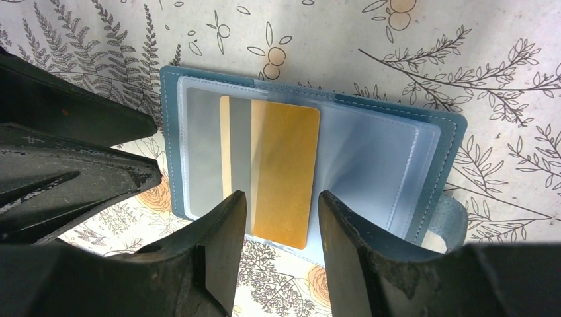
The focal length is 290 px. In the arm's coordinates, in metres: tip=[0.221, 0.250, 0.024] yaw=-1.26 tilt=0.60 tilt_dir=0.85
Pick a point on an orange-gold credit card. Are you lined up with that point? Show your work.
Orange-gold credit card: at (284, 172)
Going straight down, the gripper lands at: (286, 190)
Offset right in the picture ≈ -0.001 m
Offset up in the picture ≈ 0.011 m
Picture right, in the arm's axes = (cos(yaw), sin(yaw)) = (cos(-1.26), sin(-1.26)) = (0.306, -0.952)
Picture up, in the arm's axes = (-sin(yaw), cos(yaw)) = (0.952, 0.306)
Move = offset right × picture right + offset up × picture up = -0.001 × (0.306, -0.952) + 0.011 × (0.952, 0.306) = (0.010, 0.004) m
New position = tip + move = (0.221, 0.250) + (0.010, 0.004) = (0.231, 0.254) m
Length of the move = √(0.010² + 0.004²) = 0.011 m
Lined up (within 0.02 m)? 0.011 < 0.02, so yes
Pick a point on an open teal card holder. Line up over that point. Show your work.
Open teal card holder: at (171, 119)
Going straight down, the gripper lands at: (286, 190)
Offset right in the picture ≈ -0.074 m
Offset up in the picture ≈ 0.033 m
Picture right, in the arm's axes = (cos(yaw), sin(yaw)) = (cos(-1.26), sin(-1.26)) = (0.306, -0.952)
Picture up, in the arm's axes = (-sin(yaw), cos(yaw)) = (0.952, 0.306)
Move = offset right × picture right + offset up × picture up = -0.074 × (0.306, -0.952) + 0.033 × (0.952, 0.306) = (0.009, 0.081) m
New position = tip + move = (0.221, 0.250) + (0.009, 0.081) = (0.230, 0.331) m
Length of the move = √(0.009² + 0.081²) = 0.081 m
Lined up already (within 0.02 m)? 0.081 ≥ 0.02, so no
